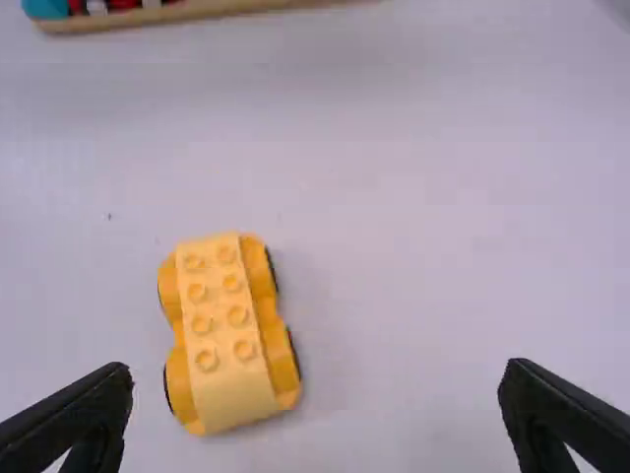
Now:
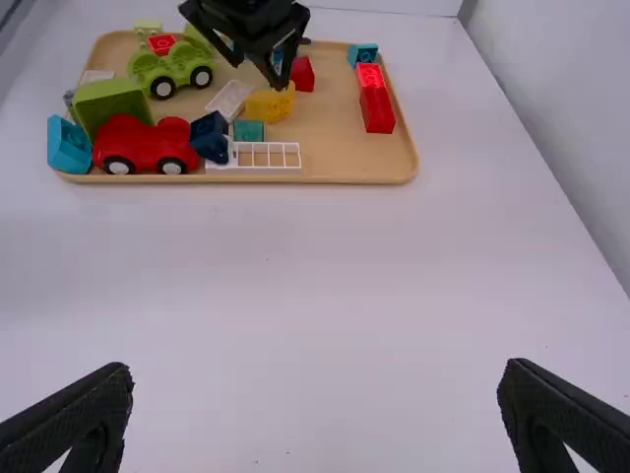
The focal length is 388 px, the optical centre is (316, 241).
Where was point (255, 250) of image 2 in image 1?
[250, 62]
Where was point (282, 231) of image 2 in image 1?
[275, 44]
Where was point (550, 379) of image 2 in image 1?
on the gripper
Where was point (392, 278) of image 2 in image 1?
[397, 67]
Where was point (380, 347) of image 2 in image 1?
[394, 120]
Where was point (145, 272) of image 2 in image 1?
[140, 92]
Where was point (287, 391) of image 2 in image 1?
[303, 164]
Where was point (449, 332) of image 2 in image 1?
[466, 102]
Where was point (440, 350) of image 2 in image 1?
[459, 116]
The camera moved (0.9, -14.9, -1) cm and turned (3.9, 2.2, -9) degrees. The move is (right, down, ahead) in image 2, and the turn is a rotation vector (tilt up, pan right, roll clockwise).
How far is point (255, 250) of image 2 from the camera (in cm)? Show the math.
Same point in image 1: (250, 62)
Lens distortion: small
Corrected for the turn = (250, 62) rotated by (-3.9, -2.2, 9) degrees = (263, 83)
Shift in y = 83 − 250 = -167 px
Pixels from centre = 83 − 241 = -158 px
Depth = (focal length × move down − pixels from centre × move ahead) ÷ shift = (388 × (-14.9) − (-158) × (-1)) ÷ (-167) = (-5781.2 − 158) ÷ (-167) = -5939.2 ÷ (-167) = 35.6 cm
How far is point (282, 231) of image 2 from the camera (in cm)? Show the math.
Same point in image 1: (275, 44)
Lens distortion: small
Corrected for the turn = (275, 44) rotated by (-3.9, -2.2, 9) degrees = (290, 71)
Shift in y = 71 − 231 = -160 px
Pixels from centre = 71 − 241 = -170 px
Depth = (focal length × move down − pixels from centre × move ahead) ÷ shift = (388 × (-14.9) − (-170) × (-1)) ÷ (-160) = (-5781.2 − 170) ÷ (-160) = -5951.2 ÷ (-160) = 37.2 cm
